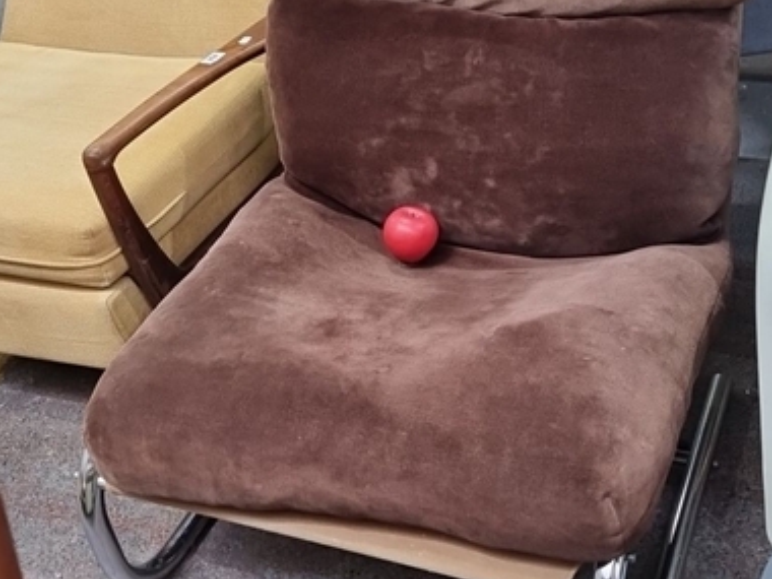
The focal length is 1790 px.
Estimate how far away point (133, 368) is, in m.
1.949
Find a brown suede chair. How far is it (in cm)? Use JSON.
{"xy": [512, 179], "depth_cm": 212.6}
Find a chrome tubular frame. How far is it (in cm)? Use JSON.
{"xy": [669, 575], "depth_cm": 203.6}
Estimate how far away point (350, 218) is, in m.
2.253
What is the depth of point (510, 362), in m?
1.869
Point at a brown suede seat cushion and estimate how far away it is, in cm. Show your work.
Pixel: (411, 382)
Edge pixels: (100, 382), (691, 382)
Size in pixels = 691 - 100 = 591 px
True size ~ 62.4 cm
Distance from the camera = focal length * true size / size in pixels = 1790 * 62.4 / 591 = 189.0 cm
